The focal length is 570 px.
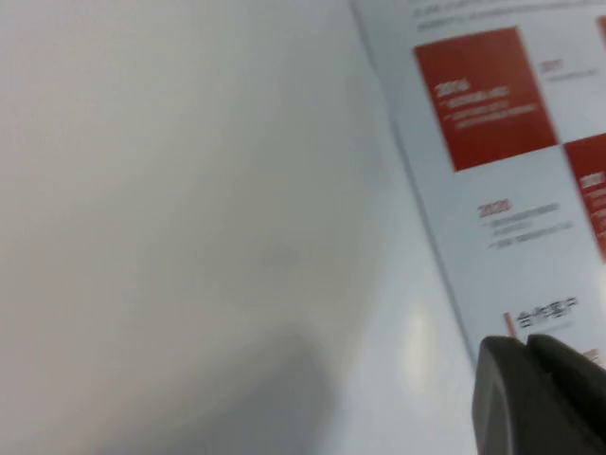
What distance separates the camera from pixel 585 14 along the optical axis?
0.300m

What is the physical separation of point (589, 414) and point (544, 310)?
0.191 metres

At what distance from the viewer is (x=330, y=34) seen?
261mm

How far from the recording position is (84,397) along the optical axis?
0.214 metres

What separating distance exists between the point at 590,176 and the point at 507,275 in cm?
7.2

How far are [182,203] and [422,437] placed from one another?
14.4 cm

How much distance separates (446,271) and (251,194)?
95 mm

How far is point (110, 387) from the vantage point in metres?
0.216

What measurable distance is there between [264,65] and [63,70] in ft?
0.267

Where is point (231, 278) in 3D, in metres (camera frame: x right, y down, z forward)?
(-0.028, 0.018, 0.235)

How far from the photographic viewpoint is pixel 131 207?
0.227m

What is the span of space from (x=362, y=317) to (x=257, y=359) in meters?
0.050

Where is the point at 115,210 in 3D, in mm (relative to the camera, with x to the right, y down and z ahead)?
(-72, -9, 225)

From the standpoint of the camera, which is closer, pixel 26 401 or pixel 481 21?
pixel 26 401

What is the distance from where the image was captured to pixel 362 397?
0.245 metres

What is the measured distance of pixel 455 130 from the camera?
267 mm

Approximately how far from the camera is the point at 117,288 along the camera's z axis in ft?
0.727

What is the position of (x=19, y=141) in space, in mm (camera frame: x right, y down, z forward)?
(-106, -35, 218)

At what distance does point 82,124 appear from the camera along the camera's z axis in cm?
22.6
